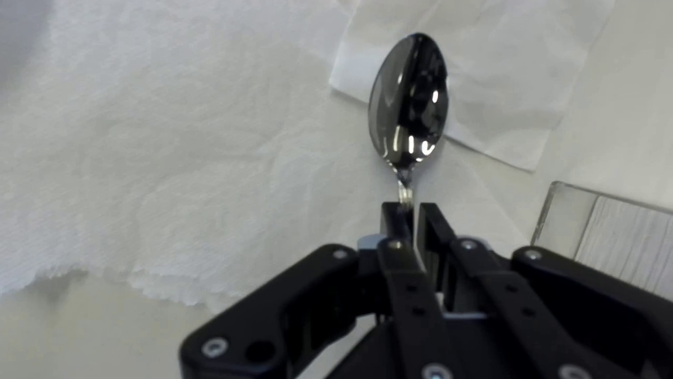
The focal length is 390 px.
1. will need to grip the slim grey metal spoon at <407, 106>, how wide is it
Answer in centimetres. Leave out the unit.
3.4
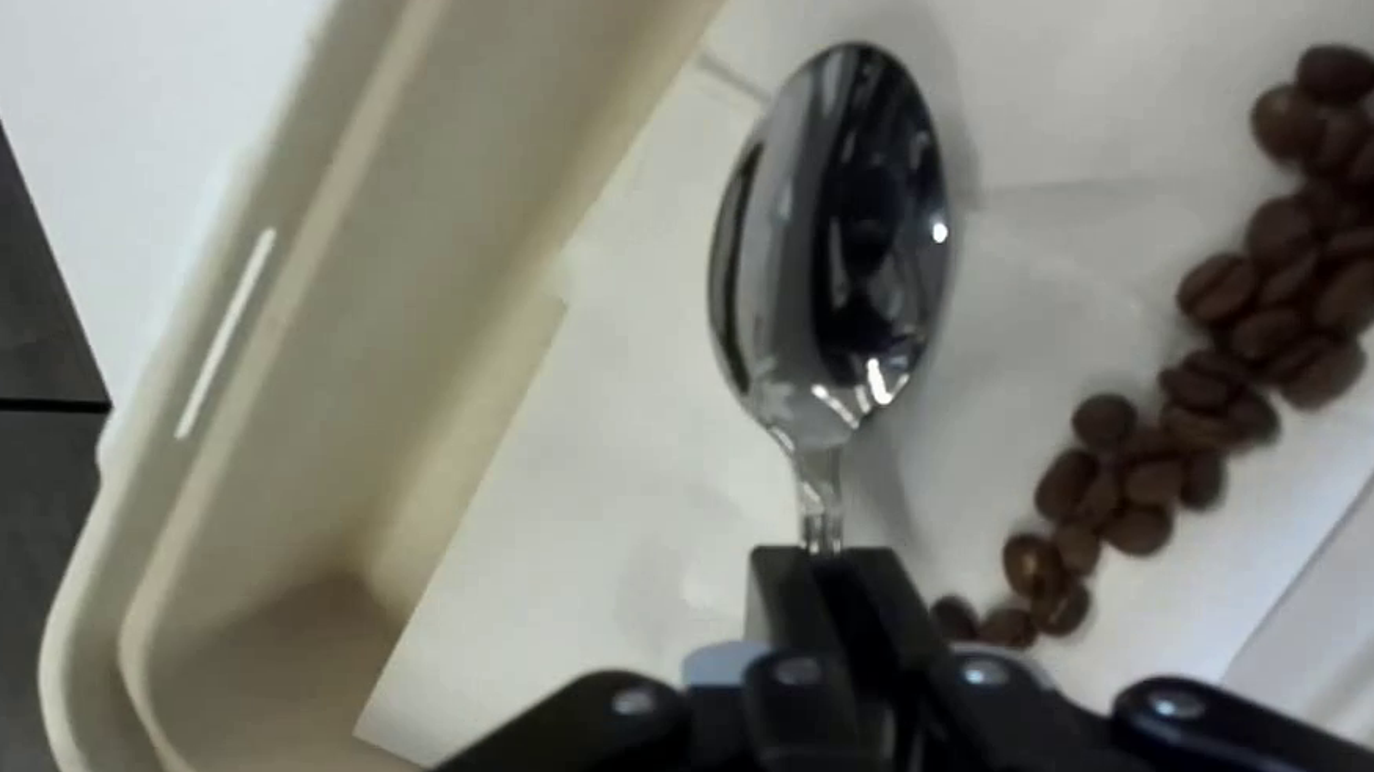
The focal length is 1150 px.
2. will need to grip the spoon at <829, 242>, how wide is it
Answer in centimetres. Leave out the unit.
3.4
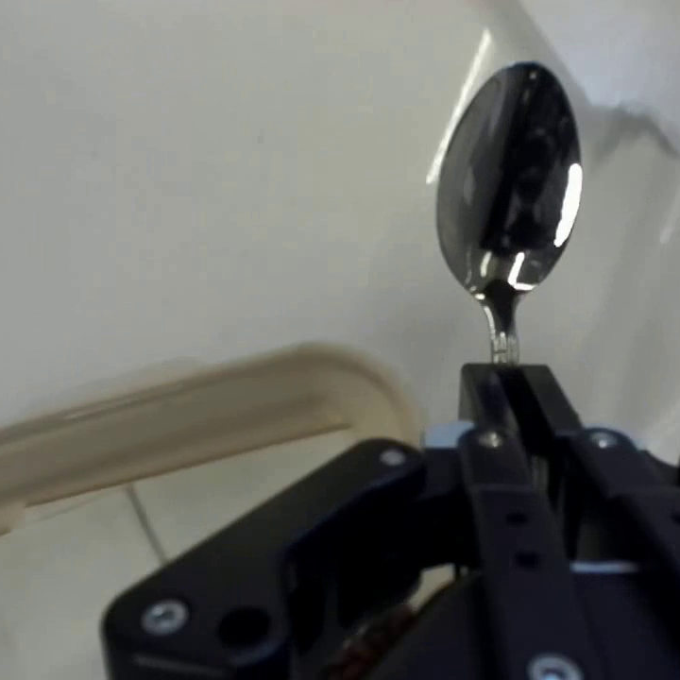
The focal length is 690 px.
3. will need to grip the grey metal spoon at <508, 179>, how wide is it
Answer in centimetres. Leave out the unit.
3.4
